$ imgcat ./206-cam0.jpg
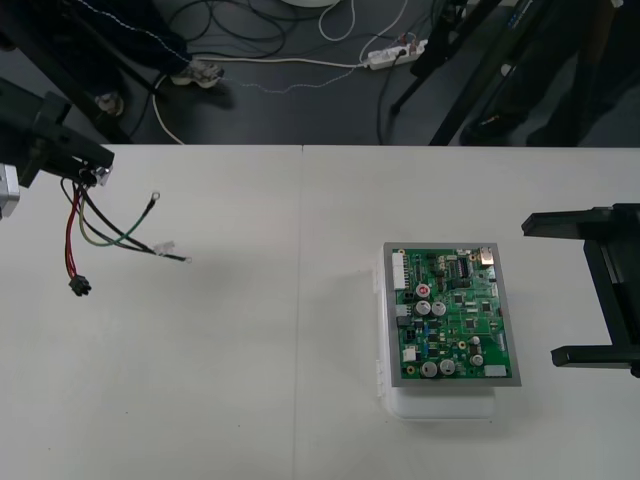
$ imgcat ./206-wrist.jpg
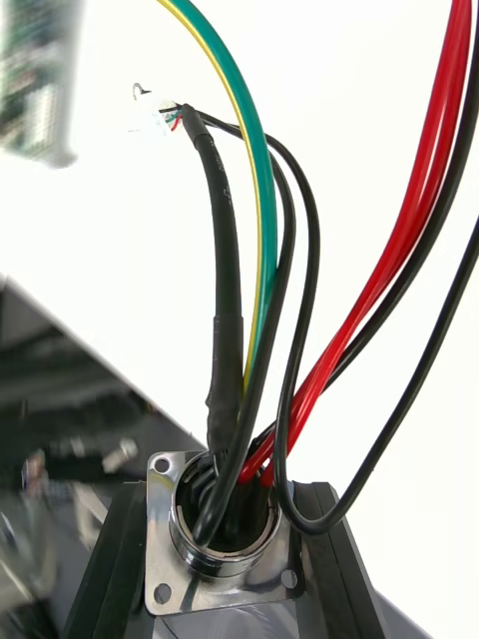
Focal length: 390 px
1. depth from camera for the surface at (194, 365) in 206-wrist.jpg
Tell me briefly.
Looks like 47.8cm.
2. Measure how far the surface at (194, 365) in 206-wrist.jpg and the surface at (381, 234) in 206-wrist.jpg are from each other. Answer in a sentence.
I get 26.2cm.
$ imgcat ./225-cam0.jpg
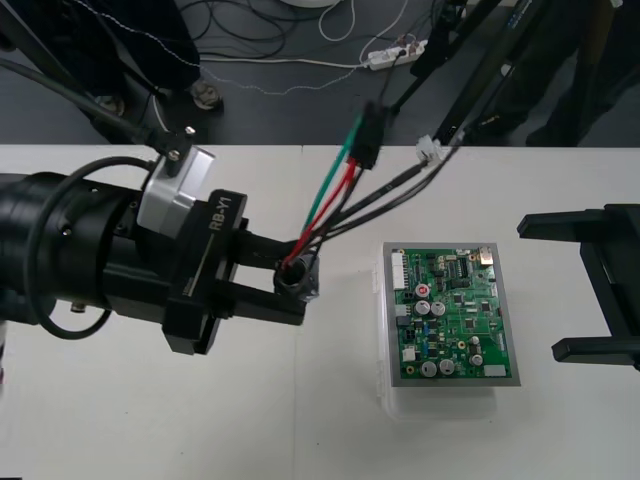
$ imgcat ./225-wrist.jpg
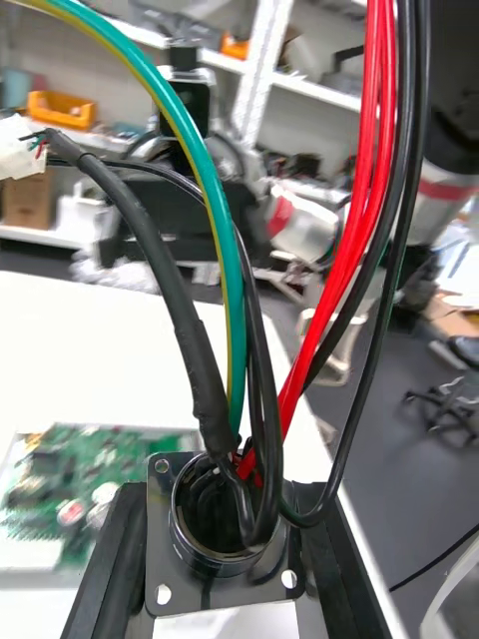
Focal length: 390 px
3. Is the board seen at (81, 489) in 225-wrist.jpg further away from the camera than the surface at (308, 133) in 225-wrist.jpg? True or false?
false
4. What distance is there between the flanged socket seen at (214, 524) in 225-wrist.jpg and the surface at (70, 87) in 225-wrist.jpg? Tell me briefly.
approx 275.0cm
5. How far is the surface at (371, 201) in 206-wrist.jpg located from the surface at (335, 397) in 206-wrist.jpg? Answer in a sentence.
It's about 18.0cm.
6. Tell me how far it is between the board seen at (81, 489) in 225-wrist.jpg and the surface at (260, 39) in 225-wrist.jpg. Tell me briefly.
Approximately 233.1cm.
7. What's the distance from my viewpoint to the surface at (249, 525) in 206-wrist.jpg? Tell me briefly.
Looks like 9.1cm.
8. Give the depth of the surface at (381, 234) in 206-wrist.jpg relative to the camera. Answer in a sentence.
That's 33.3cm.
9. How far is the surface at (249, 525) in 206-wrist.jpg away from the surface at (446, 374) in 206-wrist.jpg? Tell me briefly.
Roughly 26.6cm in a straight line.
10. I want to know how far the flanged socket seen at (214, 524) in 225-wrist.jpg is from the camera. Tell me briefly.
Looks like 9.1cm.
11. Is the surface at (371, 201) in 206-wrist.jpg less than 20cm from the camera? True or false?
false
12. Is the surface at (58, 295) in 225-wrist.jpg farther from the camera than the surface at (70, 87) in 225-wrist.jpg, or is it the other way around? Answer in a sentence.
The farther one is the surface at (70, 87) in 225-wrist.jpg.
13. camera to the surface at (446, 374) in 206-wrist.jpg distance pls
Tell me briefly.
Around 30.3cm.
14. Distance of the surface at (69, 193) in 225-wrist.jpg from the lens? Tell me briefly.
Roughly 241.3cm.
